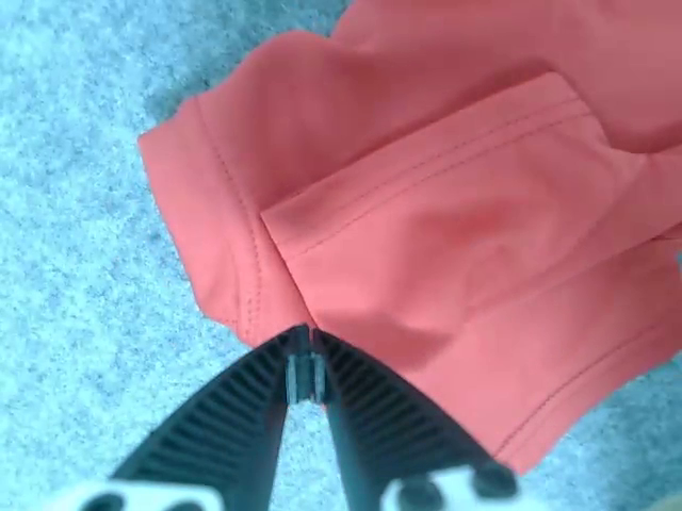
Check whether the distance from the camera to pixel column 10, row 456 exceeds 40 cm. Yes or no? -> no
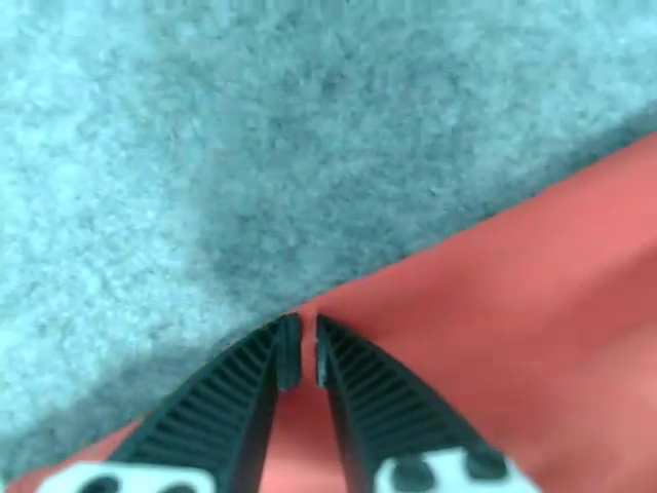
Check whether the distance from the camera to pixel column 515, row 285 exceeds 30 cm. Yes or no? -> no
